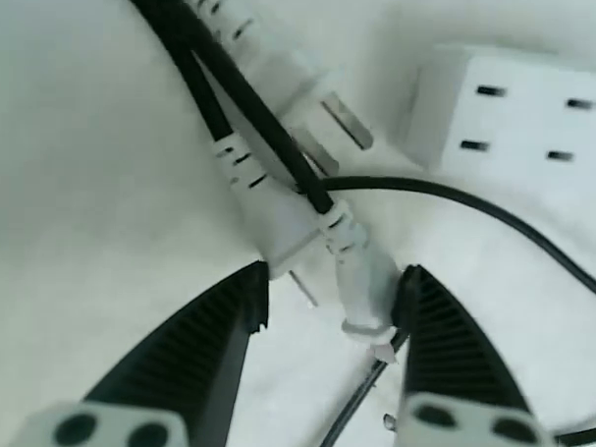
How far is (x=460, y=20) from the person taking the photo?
0.11 m

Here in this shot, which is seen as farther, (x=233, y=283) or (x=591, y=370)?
(x=591, y=370)

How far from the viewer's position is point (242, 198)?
0.403ft

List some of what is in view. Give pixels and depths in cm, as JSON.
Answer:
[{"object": "outlet", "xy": [508, 115], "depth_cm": 10.9}]

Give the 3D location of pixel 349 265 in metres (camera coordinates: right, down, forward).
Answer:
(0.014, 0.012, 0.121)

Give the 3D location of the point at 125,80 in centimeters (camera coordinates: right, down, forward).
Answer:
(-4.3, -3.6, 11.1)

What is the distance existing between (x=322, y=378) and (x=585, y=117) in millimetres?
107

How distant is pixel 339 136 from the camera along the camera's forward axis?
12.3cm

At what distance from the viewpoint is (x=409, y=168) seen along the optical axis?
127mm

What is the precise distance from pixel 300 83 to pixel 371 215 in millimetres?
42

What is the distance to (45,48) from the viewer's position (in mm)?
107

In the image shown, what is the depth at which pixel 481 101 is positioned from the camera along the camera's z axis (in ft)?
0.35

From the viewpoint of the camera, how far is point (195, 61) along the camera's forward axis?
114 mm

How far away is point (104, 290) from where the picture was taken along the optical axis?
13.0 cm

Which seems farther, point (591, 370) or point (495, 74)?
point (591, 370)

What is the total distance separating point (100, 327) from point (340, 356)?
0.246ft

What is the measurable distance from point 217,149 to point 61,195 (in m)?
0.04

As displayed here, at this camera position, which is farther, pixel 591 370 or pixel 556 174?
pixel 591 370
